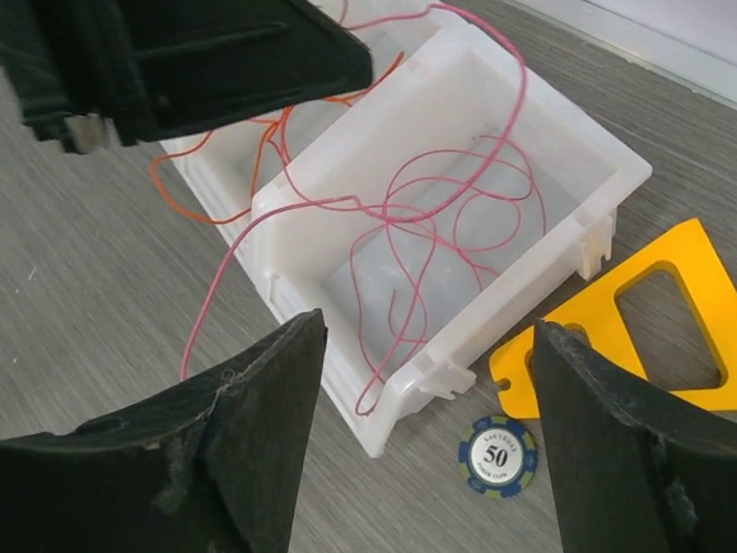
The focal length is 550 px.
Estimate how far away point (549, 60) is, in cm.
34.8
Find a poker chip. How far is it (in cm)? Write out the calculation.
Location: (499, 452)
Opposite edges: (498, 416), (498, 497)
Size in pixels = 497 - 416 = 81 px
Physical size ≈ 3.9 cm
Distance from the camera = focal length × physical size / size in pixels = 550 × 3.9 / 81 = 26.5 cm
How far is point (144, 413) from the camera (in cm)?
8.1
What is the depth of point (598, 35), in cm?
36.0
